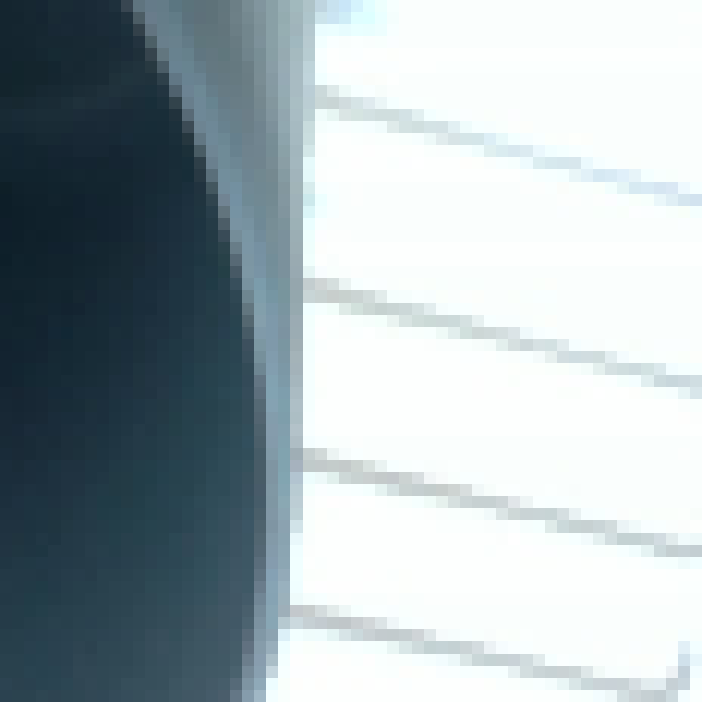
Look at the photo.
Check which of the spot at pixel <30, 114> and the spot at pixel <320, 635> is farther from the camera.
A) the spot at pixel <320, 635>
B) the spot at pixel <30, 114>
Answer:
A)
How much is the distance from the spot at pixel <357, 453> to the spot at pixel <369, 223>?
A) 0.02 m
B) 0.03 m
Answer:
B)
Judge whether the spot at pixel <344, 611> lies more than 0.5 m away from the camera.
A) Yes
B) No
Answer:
B)
